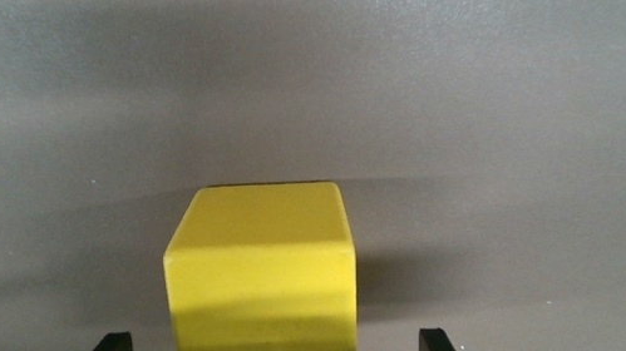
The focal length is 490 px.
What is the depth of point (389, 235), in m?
0.171
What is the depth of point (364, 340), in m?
0.185
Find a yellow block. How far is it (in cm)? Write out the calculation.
Location: (260, 260)
Endpoints: (168, 296), (354, 287)
Size in pixels = sqrt((354 - 168)^2 + (296 - 287)^2) = 186 px
Physical size: about 4.6 cm
Distance from the camera = focal length * physical size / size in pixels = 490 * 4.6 / 186 = 12.1 cm
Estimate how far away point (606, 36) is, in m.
0.153
